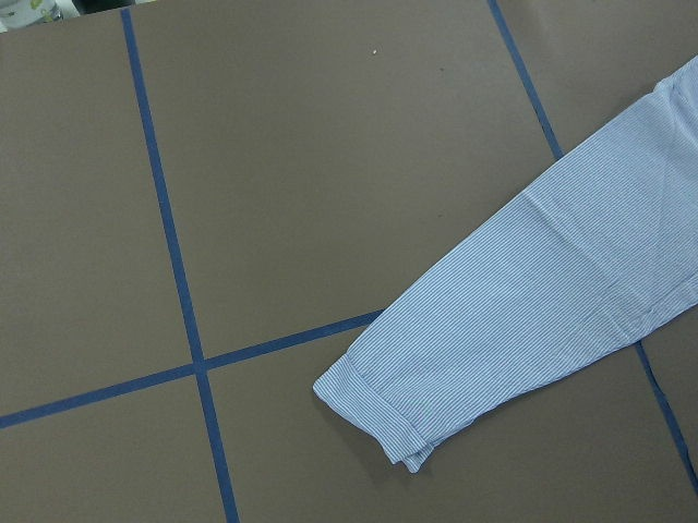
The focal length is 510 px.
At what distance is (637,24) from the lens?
22.84 inches

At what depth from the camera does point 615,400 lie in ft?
1.54

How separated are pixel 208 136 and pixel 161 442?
0.966ft

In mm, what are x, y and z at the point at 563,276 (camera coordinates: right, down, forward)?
(209, 11, 497)

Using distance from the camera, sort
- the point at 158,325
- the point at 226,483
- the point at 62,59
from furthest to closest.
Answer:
the point at 62,59
the point at 158,325
the point at 226,483

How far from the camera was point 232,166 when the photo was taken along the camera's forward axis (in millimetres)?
507

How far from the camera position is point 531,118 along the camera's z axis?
0.54 m

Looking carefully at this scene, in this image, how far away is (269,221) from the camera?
49.4cm

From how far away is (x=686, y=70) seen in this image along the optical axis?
563 millimetres

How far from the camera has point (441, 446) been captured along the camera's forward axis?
452mm

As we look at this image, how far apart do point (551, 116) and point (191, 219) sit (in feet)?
1.28

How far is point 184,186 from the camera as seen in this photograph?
0.50 m

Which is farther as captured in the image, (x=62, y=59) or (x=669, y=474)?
(x=62, y=59)

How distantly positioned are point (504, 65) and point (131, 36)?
0.40 metres

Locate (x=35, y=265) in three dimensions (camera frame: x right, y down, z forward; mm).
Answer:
(-292, 1, 470)

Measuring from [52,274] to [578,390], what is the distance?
499 mm

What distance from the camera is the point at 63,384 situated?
1.462ft

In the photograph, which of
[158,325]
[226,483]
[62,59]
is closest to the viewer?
[226,483]

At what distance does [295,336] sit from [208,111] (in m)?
0.25

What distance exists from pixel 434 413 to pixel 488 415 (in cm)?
5.3

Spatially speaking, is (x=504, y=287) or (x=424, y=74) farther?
(x=424, y=74)

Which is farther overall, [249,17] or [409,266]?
[249,17]

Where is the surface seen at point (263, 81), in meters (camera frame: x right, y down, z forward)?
(-0.090, -0.193, 0.533)
